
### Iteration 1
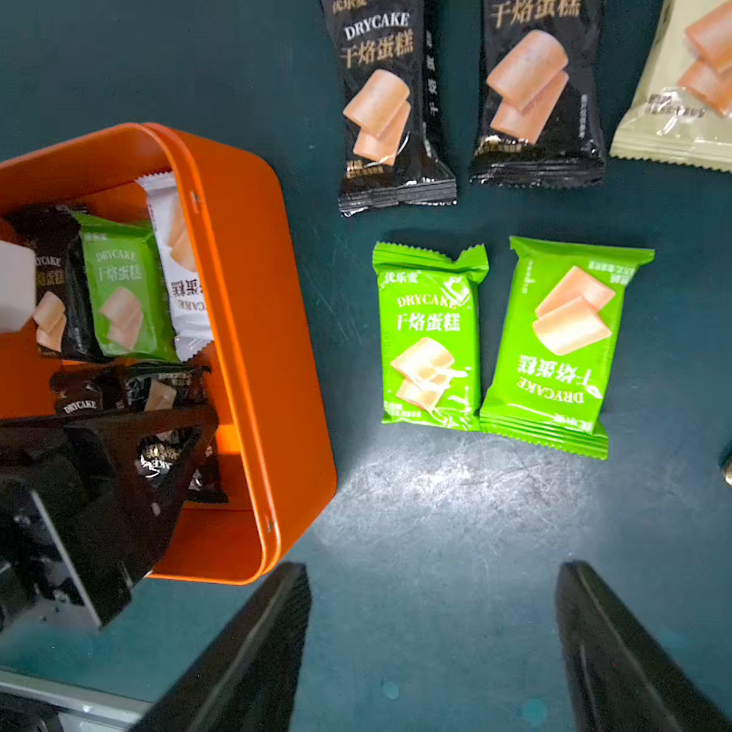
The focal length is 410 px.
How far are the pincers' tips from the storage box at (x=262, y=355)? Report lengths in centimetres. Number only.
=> 12.5

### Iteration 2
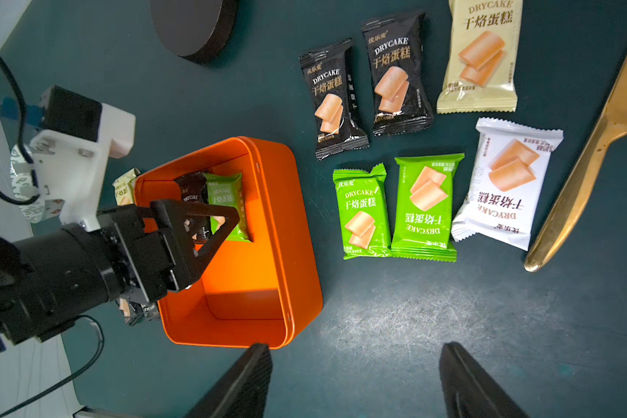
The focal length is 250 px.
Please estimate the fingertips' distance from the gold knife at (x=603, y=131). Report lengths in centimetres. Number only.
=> 21.0

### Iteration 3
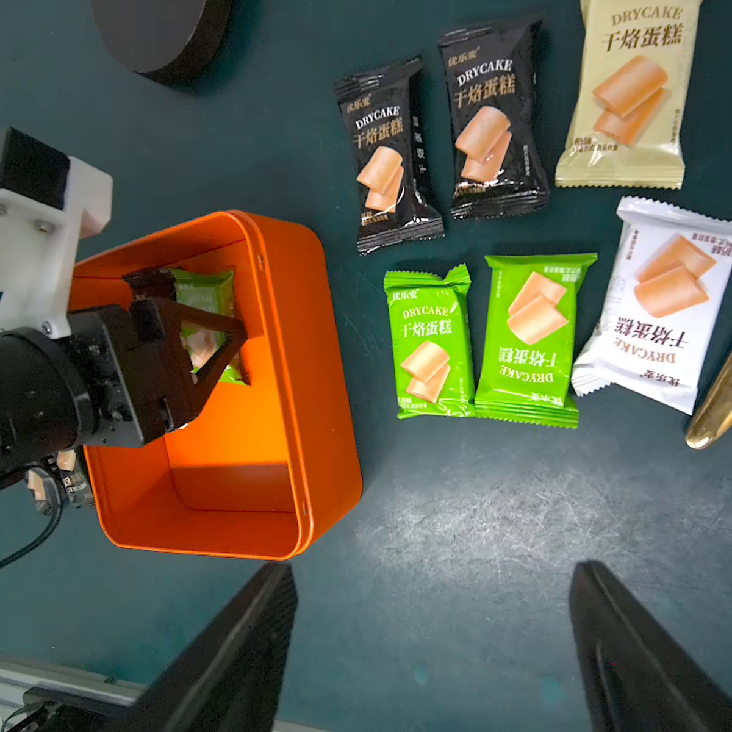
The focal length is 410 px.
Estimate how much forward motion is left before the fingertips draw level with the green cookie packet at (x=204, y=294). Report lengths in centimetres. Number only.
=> 21.2
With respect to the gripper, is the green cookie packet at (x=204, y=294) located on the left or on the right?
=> left

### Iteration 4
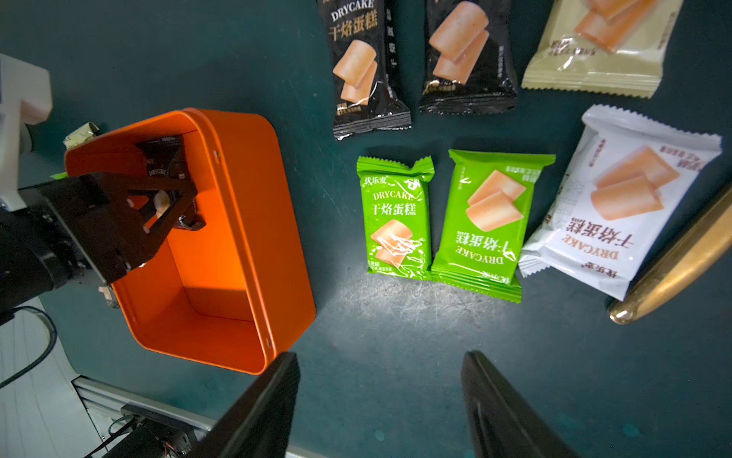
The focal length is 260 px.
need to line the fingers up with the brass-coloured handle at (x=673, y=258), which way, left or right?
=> right
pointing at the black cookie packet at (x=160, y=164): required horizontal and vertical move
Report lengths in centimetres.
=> left 20.4; up 2.8

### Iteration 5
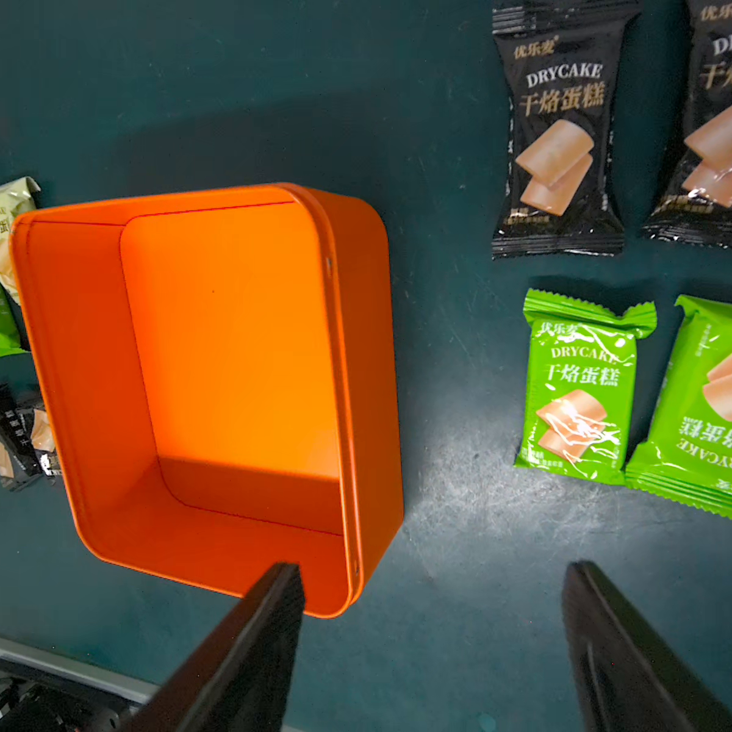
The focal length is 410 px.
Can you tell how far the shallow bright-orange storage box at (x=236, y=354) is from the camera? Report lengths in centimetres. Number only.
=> 24.9
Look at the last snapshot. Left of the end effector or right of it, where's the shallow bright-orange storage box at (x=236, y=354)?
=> left
